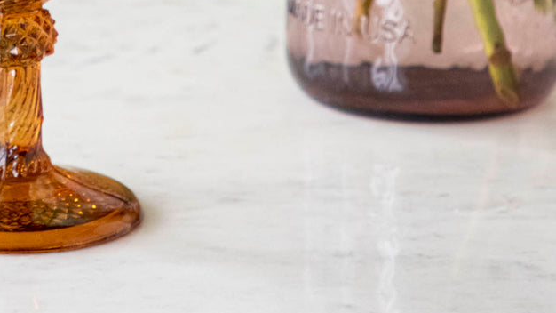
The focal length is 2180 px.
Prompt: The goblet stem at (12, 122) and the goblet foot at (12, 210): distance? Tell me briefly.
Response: The goblet stem at (12, 122) and the goblet foot at (12, 210) are 3 cm apart.

